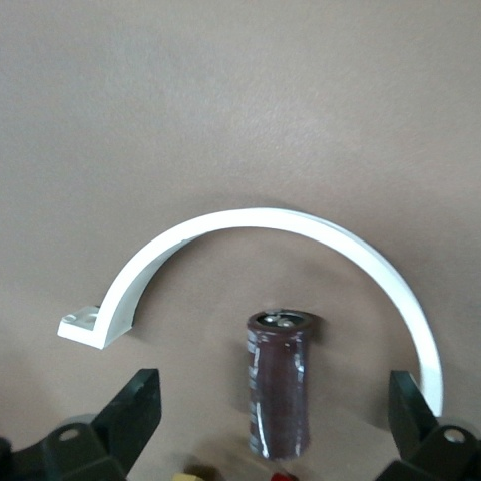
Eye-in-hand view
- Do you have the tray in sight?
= no
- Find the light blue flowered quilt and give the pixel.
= not in the image
- Point to the dark brown capacitor.
= (x=279, y=386)
